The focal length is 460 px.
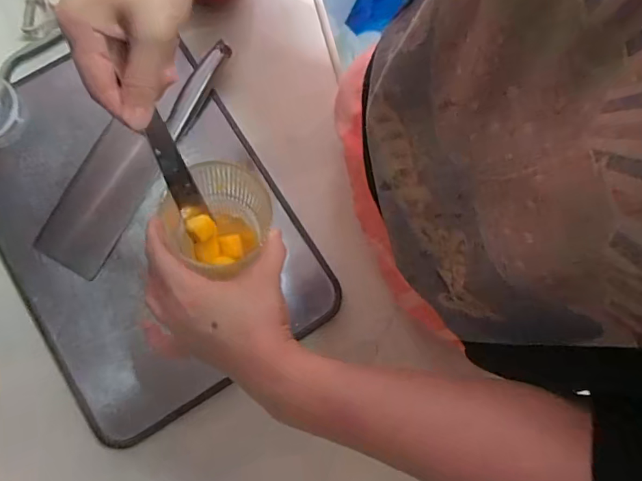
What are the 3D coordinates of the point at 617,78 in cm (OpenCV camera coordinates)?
(12.5, -6.9, 20.8)

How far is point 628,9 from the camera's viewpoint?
7.88 inches

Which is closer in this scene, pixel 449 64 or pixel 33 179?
pixel 449 64

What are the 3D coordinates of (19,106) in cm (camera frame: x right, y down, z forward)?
(-36.0, -16.0, 51.9)

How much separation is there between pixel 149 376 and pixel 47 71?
38.3 cm

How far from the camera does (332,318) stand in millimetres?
509

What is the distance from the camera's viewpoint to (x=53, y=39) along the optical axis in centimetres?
54.2

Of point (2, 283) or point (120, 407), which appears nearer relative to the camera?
point (120, 407)

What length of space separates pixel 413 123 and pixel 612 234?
16.0 centimetres

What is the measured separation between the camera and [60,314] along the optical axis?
0.47 m

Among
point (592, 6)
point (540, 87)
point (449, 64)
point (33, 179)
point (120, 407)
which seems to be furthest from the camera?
point (33, 179)

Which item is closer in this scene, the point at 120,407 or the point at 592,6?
the point at 592,6

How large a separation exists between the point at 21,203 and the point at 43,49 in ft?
0.65

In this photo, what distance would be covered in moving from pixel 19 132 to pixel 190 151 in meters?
0.20

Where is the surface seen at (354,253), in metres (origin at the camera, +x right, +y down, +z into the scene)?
(0.037, 0.015, 0.534)

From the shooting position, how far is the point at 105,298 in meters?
0.48

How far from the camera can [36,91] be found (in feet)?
1.72

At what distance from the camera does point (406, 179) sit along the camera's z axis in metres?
0.35

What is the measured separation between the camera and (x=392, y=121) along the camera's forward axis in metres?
0.35

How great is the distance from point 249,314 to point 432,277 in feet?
0.47

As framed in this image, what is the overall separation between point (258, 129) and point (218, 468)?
382mm

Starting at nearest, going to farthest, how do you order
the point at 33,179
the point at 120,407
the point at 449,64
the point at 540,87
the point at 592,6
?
the point at 592,6 < the point at 540,87 < the point at 449,64 < the point at 120,407 < the point at 33,179

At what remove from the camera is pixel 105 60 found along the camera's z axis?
274 mm
